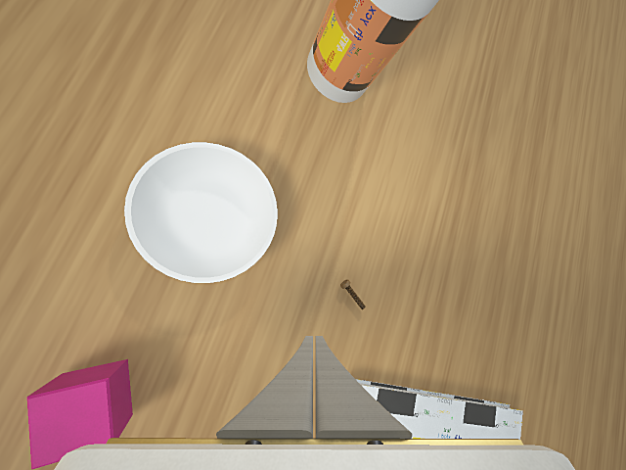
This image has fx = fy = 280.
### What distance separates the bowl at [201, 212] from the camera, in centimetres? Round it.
18 centimetres

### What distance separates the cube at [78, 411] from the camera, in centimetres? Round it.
13 centimetres

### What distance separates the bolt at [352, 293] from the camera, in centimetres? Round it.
20 centimetres

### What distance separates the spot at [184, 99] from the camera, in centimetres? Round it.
19 centimetres

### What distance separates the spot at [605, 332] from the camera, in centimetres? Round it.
29 centimetres

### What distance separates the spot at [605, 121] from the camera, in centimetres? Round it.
33 centimetres

